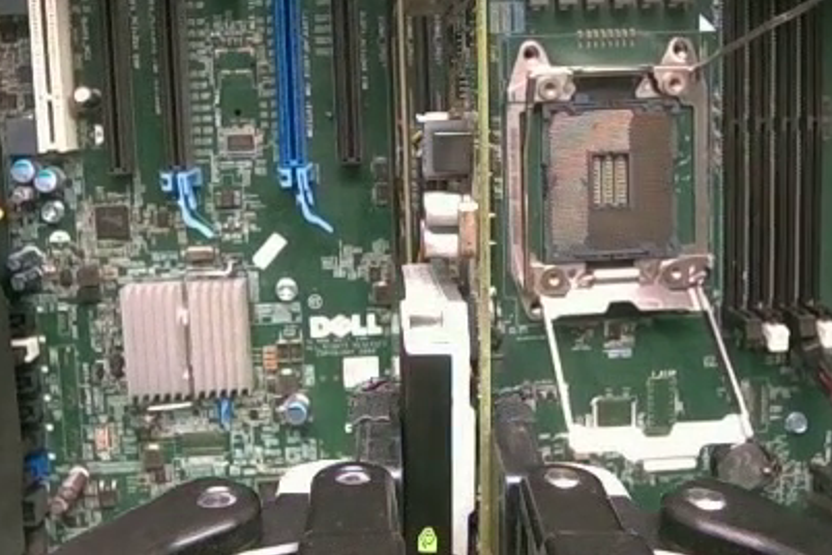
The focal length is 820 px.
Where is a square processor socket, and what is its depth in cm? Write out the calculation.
Position in the image: (609, 152)
Edge pixels: (610, 102), (610, 259)
Apparent size = 259 - 102 = 157 px
True size ≈ 5.9 cm
Distance from the camera = focal length * true size / apparent size = 820 * 5.9 / 157 = 30.8 cm
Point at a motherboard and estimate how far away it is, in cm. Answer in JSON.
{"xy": [195, 59], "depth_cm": 29.2}
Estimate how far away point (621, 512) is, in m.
0.105
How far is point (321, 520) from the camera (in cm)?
9.5
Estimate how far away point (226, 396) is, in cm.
30.2
